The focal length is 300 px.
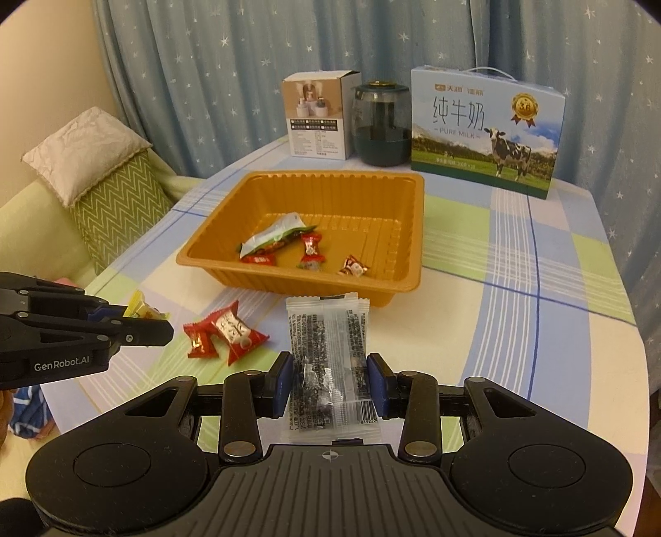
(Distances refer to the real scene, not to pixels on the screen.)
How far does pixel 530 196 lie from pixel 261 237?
1.565 feet

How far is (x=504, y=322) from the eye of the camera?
11.65 inches

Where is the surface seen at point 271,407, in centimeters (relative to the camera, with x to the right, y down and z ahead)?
(-1.8, 3.8, 8.9)

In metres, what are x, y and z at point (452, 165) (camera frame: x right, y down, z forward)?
(0.227, -0.223, 0.512)

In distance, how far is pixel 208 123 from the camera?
3.371 ft

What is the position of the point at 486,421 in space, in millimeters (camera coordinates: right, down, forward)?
(38, 33, 63)

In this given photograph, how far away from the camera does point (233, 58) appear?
2.435 ft

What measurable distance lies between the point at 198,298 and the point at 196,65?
1011mm

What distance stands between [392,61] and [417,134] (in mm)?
329

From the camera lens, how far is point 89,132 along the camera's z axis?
32.13 inches

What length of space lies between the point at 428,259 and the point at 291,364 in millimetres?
293

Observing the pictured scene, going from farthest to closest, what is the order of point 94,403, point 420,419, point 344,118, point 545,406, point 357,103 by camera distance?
point 344,118, point 357,103, point 94,403, point 545,406, point 420,419

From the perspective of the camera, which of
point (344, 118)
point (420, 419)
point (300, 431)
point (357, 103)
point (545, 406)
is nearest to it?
point (420, 419)

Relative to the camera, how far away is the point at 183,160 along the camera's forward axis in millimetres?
1223

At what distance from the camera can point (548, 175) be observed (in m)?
0.424

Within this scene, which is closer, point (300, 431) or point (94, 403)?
point (300, 431)

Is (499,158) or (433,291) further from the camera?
(499,158)

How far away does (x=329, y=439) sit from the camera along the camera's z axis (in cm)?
12.0

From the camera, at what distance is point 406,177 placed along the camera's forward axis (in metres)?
0.392

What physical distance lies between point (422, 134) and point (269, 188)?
294 millimetres

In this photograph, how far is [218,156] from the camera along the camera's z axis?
1128 mm

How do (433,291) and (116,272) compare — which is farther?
(116,272)

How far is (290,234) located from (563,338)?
0.364 metres
